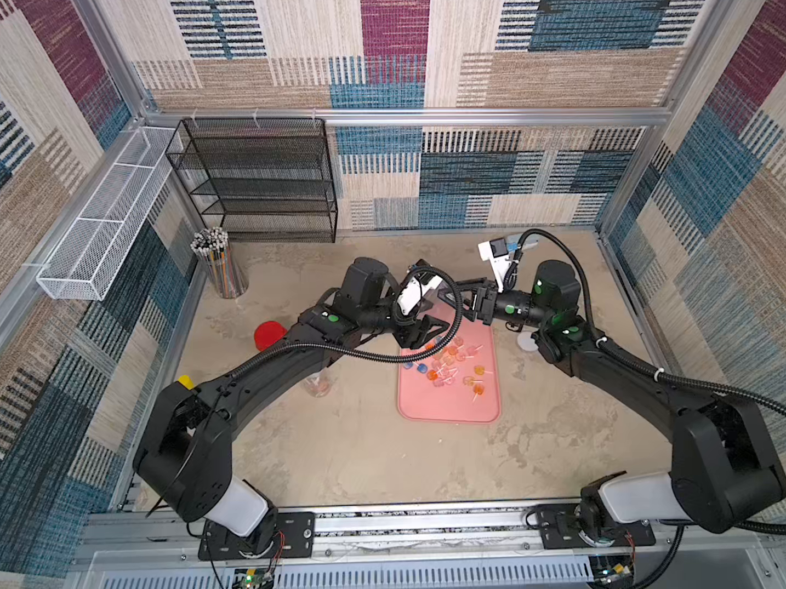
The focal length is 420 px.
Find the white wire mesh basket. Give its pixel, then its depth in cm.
(139, 167), 89.2 cm
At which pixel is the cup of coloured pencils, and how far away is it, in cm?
(214, 244), 95.9 cm
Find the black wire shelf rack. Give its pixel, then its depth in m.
(256, 179), 1.125 m
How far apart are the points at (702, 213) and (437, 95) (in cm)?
62.6
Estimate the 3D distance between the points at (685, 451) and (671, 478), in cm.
5.5
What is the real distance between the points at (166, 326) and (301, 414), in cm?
44.7
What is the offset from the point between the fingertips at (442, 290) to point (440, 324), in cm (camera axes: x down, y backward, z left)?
5.9, 3.2, 0.7
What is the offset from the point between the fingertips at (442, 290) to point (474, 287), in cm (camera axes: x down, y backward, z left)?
-0.8, 6.5, -4.7
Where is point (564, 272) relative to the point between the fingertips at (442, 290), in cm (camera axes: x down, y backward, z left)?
-3.3, 11.7, -17.7
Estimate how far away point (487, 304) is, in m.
0.697
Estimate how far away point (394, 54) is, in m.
0.868
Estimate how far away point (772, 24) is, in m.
0.711
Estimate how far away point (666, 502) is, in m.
0.523
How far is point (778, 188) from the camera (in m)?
0.704
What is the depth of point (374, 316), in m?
0.681
